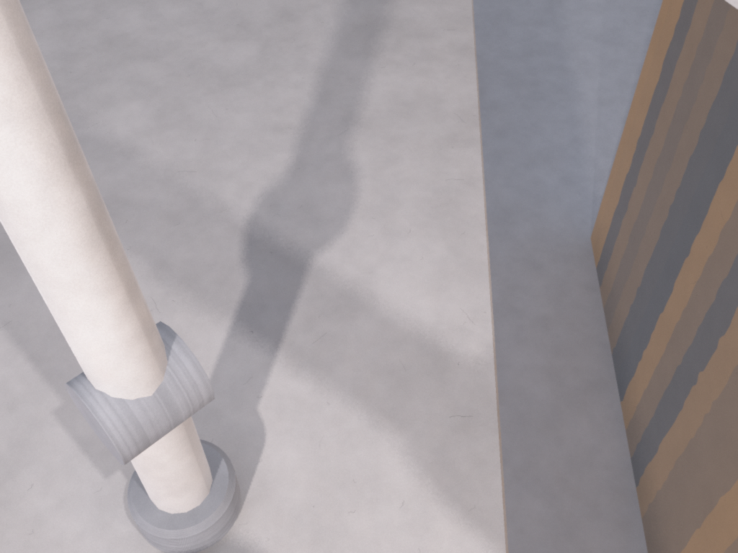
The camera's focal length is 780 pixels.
The estimated depth of point x=366, y=548 from the camera is 51.7 cm.
From the camera, point x=506, y=420 is more distant than point x=386, y=52 by 46.9 cm.
Point x=138, y=466 is at a depth of 45.3 cm.
Along the camera's viewing axis, point x=644, y=43 is 211.3 cm out.
